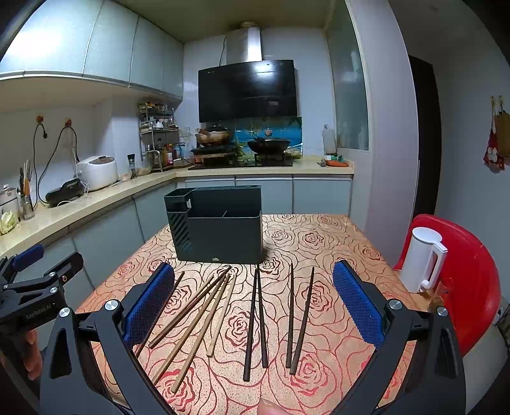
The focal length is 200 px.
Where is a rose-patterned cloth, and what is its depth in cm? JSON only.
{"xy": [335, 353], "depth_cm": 19.8}
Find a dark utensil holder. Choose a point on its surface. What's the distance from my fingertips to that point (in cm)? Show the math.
Where the fingertips would meet: at (254, 263), depth ≈ 12.9 cm
Dark utensil holder: at (215, 223), depth ≈ 40.4 cm
Forward = object depth - fingertip depth = 40.4 - 12.9 = 27.5 cm
Right of the fingertips ≈ -8.0 cm
Down from the fingertips ≈ -0.7 cm
Distance = √(forward² + right² + down²) = √(27.5² + (-8.0)² + (-0.7)²) = 28.6 cm
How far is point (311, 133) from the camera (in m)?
1.569
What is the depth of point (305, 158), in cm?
163.4
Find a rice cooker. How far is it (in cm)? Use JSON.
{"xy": [98, 170], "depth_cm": 89.4}
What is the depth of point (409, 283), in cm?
52.1
